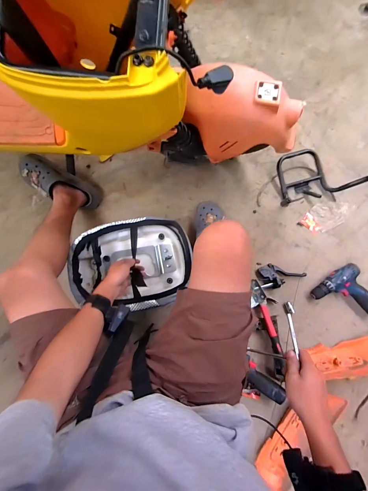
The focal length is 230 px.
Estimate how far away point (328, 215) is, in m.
0.87
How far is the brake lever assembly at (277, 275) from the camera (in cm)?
79.7
